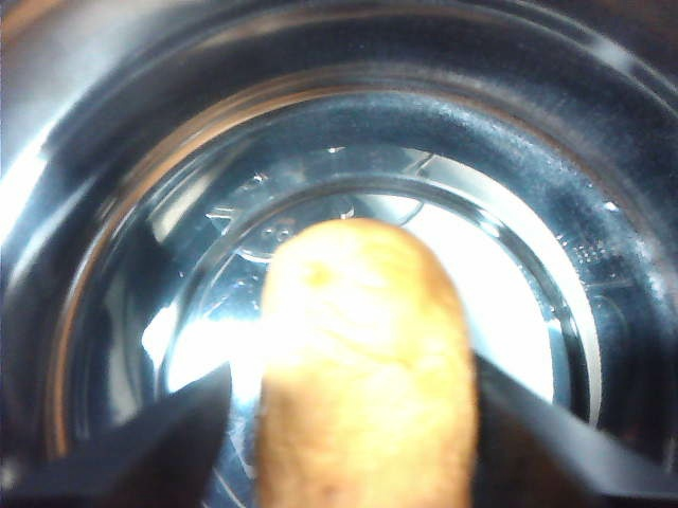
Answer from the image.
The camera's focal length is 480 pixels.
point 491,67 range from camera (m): 0.12
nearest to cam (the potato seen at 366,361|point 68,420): potato seen at 366,361
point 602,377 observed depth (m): 0.14
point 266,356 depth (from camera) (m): 0.10
